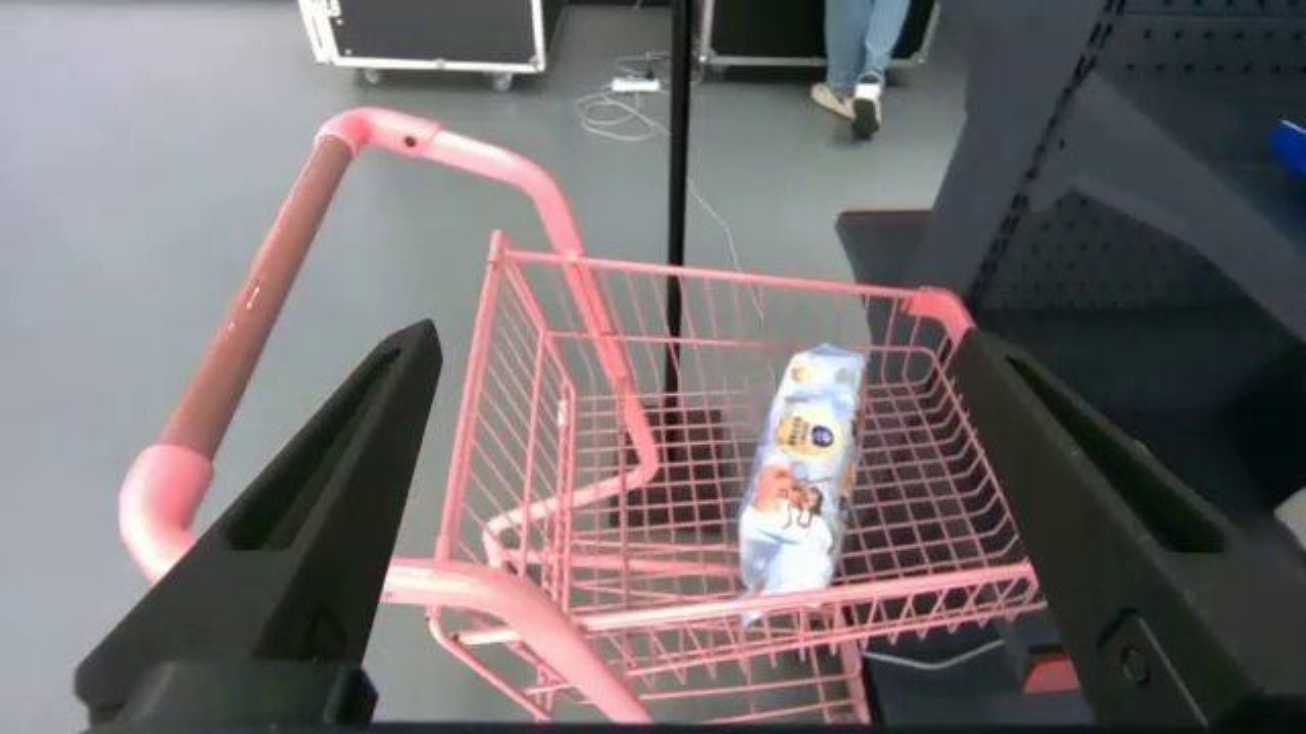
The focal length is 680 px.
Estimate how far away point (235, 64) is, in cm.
230.7
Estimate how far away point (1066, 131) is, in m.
0.549
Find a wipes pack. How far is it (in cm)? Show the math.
Position in the image: (796, 512)
Endpoints: (753, 461), (852, 485)
Size in pixels = sqrt((852 - 753)^2 + (485 - 461)^2) = 102 px
Real size: about 8.3 cm
Distance = focal length * real size / size in pixels = 680 * 8.3 / 102 = 55.3 cm
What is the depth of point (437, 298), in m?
1.643
